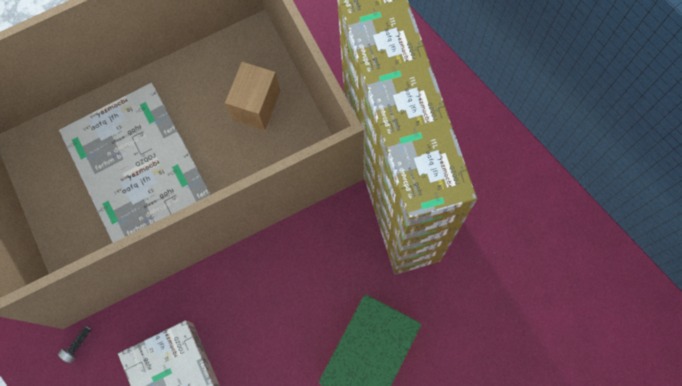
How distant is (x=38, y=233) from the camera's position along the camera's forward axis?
2.802ft

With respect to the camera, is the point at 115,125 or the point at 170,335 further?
the point at 115,125

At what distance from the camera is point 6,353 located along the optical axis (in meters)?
0.823

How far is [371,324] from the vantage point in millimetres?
782

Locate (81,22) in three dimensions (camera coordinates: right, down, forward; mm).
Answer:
(-271, -178, 771)

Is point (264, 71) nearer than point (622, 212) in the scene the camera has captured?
Yes

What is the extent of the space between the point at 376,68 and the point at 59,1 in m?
1.478

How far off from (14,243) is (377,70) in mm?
451

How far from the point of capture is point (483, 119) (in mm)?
876

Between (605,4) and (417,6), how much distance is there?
400 millimetres

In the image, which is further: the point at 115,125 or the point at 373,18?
the point at 115,125

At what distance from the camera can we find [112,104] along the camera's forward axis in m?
0.879

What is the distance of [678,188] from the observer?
0.800 meters

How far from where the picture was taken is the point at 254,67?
84.0 centimetres

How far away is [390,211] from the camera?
2.227ft

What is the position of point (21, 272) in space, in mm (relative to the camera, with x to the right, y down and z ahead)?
(-331, 82, 763)

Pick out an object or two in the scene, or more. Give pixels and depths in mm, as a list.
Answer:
- sponge (371, 346): 776 mm
- bolt (74, 346): 809 mm

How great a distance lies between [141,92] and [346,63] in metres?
0.308
